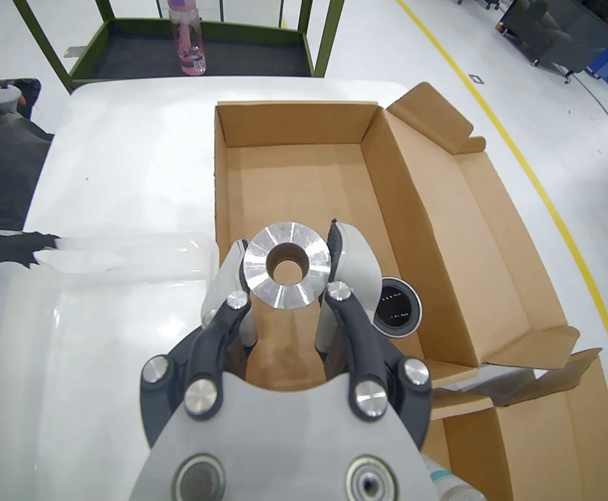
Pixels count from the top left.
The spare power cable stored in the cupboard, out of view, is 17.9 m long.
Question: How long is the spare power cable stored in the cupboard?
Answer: The spare power cable is 17.9 m long.

Question: What's nearer the camera in this picture, pixel 289,78 or pixel 376,77?
Answer: pixel 289,78

Question: What depth does the camera see the open brown cardboard box at 294,190 at (cm)? Just the number.
Answer: 30.6

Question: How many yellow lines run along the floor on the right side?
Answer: Just one

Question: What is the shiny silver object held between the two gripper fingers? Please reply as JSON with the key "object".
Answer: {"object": "metal ring"}

Question: Depth to pixel 346,154, please. (Unit: cm) Just the number.
Answer: 33.9

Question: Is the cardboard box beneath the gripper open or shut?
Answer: It is open

Question: How far into the scene is pixel 94,84, counting from the camera (cm)? Just the number.
Answer: 35.2

